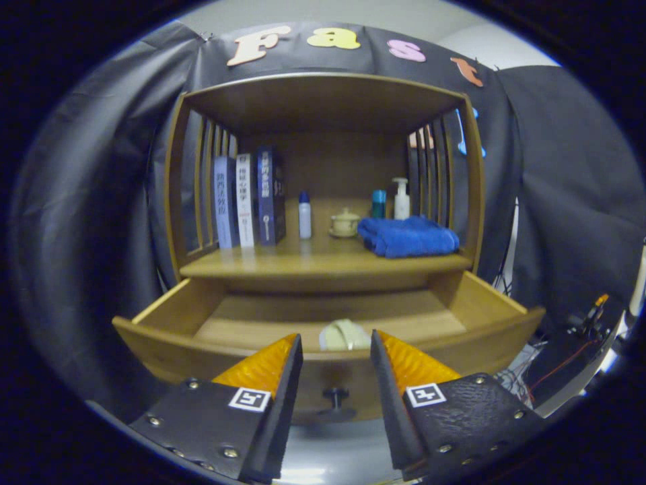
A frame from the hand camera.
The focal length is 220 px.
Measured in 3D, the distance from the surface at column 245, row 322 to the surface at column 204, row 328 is 85 mm.
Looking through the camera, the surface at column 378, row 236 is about 399 mm away.
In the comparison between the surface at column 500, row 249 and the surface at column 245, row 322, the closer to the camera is the surface at column 245, row 322.
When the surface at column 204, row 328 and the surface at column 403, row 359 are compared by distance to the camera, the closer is the surface at column 403, row 359.
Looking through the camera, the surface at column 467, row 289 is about 327 mm away.
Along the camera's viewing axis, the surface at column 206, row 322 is 364 mm out.
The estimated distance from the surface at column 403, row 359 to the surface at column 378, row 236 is 324 mm.
